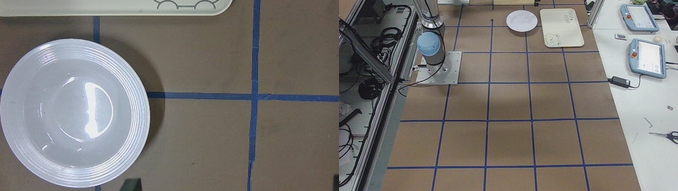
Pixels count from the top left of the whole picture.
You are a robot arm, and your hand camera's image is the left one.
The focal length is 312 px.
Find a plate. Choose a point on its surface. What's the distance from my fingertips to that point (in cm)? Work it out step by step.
Where the fingertips would meet: at (236, 185), depth ≈ 16.0 cm
Plate: at (73, 113), depth ≈ 48.7 cm
Ahead = object depth − fingertip depth = 48.7 − 16.0 = 32.7 cm
Right of the fingertips ≈ -23.3 cm
Down from the fingertips ≈ 1.0 cm
Total distance = √(ahead² + right² + down²) = √(32.7² + (-23.3)² + 1.0²) = 40.2 cm
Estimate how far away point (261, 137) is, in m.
0.493
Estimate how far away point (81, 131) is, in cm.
48.9
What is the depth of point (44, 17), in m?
0.477
